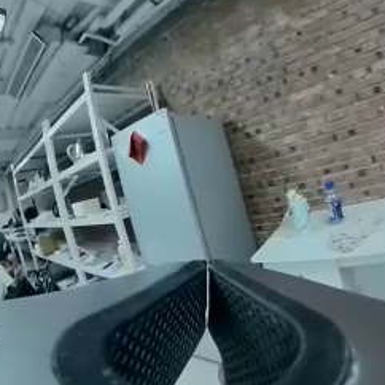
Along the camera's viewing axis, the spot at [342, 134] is 3.8 feet out.
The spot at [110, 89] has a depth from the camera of 5.2 feet.
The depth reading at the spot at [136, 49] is 6.5 feet.
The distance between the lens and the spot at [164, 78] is 6.1 feet.
